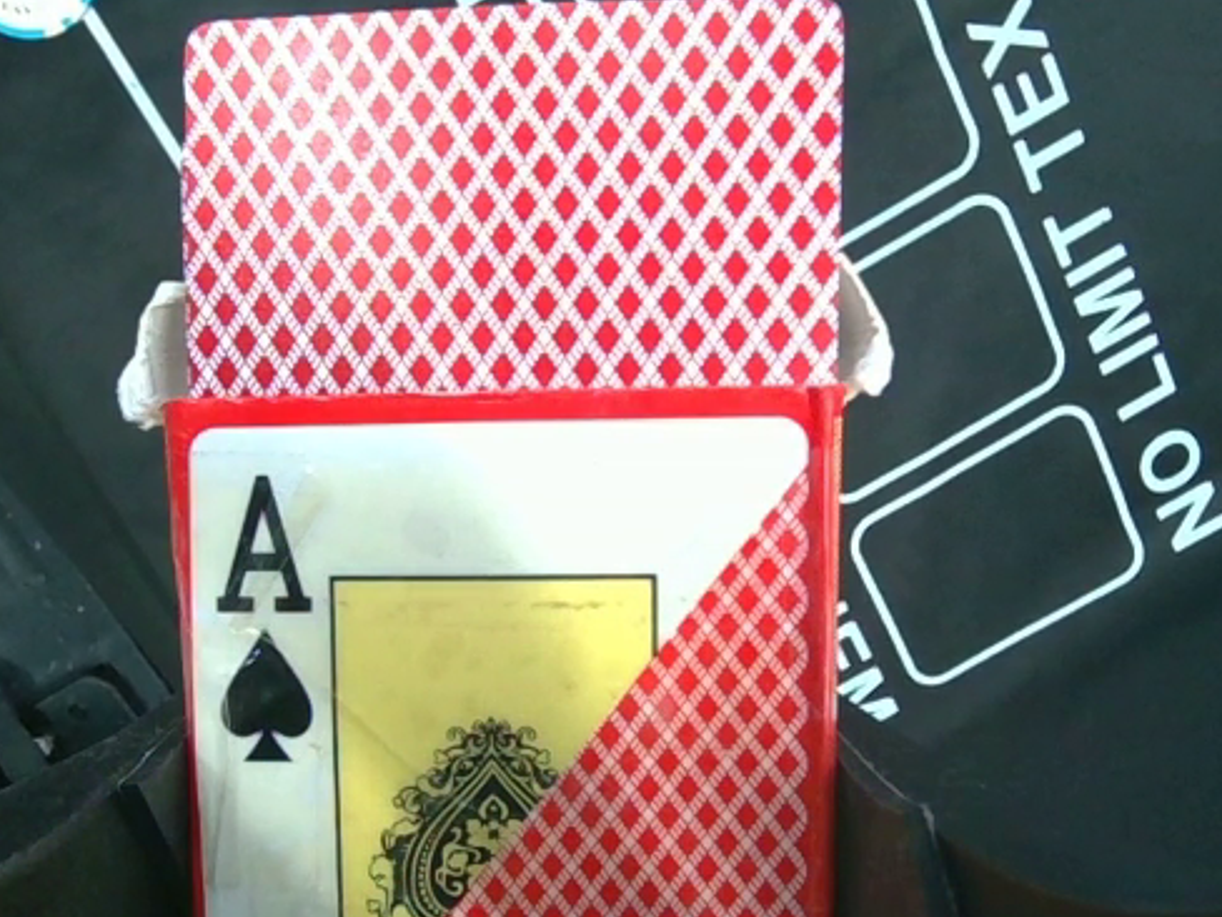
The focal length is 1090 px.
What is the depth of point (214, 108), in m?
0.105
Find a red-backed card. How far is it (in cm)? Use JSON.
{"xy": [512, 191], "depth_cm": 10.2}
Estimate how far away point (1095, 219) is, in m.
0.352
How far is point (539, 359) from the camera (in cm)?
10.2
